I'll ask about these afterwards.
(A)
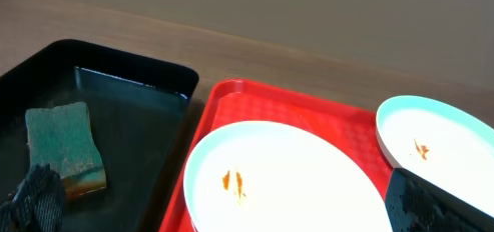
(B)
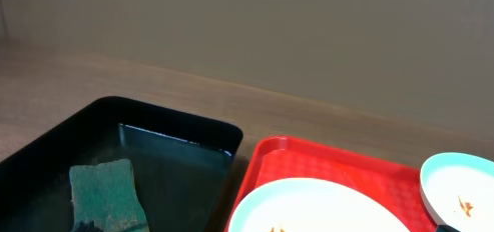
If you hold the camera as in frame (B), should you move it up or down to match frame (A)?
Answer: Down
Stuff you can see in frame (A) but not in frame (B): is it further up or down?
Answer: Down
